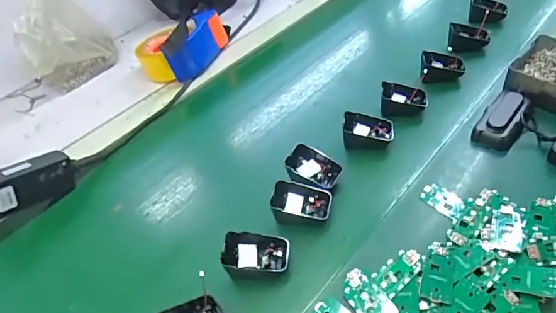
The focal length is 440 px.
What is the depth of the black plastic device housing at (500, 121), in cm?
60.2
